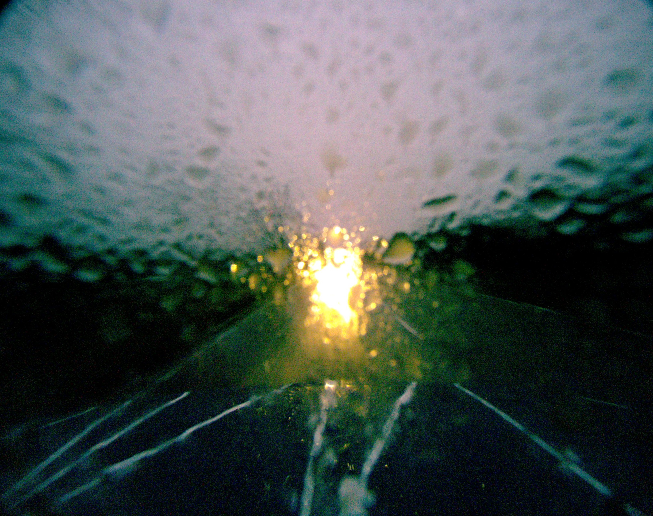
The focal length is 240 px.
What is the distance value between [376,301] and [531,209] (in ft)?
42.2

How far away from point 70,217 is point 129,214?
179cm

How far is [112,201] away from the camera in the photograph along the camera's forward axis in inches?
300

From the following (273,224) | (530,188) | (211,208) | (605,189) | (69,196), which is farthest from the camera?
(273,224)

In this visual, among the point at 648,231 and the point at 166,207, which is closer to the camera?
the point at 648,231

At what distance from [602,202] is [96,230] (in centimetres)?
1779

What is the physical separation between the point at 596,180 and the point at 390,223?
43.6 ft

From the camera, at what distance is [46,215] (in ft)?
22.8

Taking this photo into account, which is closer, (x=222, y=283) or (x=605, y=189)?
(x=605, y=189)

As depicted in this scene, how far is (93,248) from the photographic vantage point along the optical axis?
23.3 feet

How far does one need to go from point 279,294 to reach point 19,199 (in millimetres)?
8546

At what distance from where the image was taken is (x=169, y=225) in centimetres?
1418

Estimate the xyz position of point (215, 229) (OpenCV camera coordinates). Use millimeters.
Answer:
(-6862, -1745, 15271)

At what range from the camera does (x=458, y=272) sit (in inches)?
685

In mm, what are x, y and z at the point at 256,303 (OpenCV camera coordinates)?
(-2790, 1800, 9777)

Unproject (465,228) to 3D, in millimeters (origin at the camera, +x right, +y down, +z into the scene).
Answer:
(11228, -2328, 19441)

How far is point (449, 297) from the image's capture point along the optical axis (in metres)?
9.32

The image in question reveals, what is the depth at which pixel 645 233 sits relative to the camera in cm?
769

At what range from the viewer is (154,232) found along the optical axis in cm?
1401

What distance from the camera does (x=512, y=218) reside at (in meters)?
14.4

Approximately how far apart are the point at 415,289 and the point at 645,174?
29.9ft

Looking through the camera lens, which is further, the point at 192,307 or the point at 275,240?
the point at 275,240

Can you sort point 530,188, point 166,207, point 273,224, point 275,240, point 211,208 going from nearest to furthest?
point 166,207 → point 211,208 → point 530,188 → point 273,224 → point 275,240
